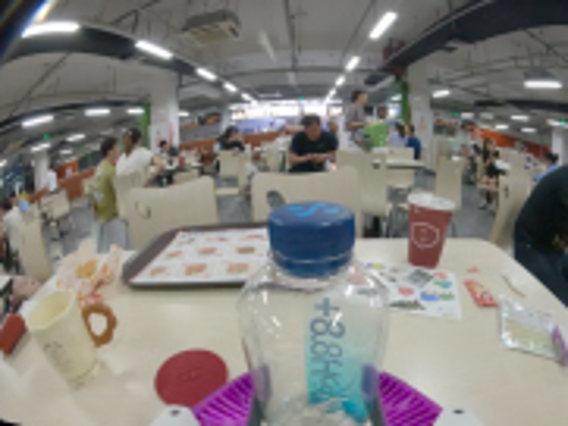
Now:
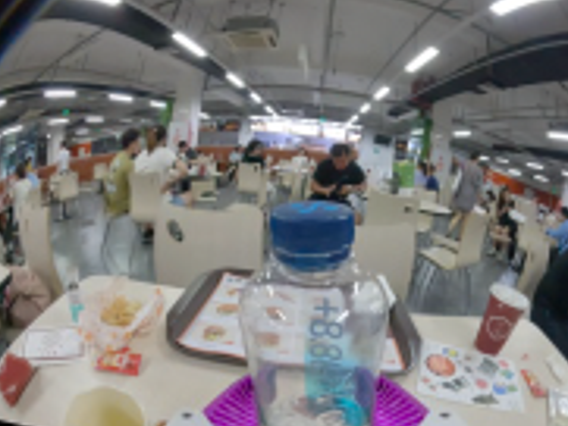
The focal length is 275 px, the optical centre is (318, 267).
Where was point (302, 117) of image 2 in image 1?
[281, 99]
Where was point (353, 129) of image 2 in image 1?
[333, 104]
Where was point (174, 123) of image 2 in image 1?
[153, 126]
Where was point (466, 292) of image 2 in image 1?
hidden
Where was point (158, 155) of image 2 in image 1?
[136, 155]
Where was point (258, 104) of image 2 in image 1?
[235, 94]
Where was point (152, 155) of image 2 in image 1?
[130, 156]
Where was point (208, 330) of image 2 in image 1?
[155, 269]
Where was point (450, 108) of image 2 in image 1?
[424, 69]
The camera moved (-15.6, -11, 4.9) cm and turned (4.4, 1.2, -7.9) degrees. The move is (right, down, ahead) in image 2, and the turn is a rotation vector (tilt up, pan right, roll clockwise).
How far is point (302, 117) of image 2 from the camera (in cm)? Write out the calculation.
In image 1: (281, 99)
Lens distortion: too large to triangulate
Estimated depth ≈ 670.0 cm
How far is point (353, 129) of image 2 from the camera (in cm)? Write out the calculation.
In image 1: (333, 104)
Lens distortion: too large to triangulate
Estimated depth ≈ 668.0 cm
